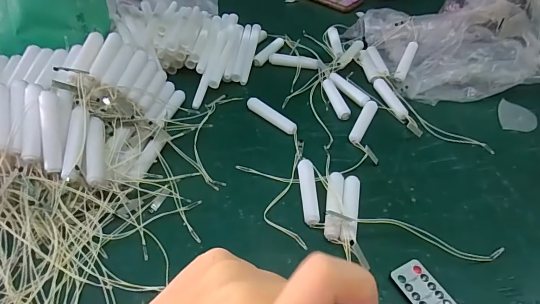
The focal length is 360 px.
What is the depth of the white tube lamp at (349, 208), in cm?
41.5
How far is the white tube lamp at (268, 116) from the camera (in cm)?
53.2
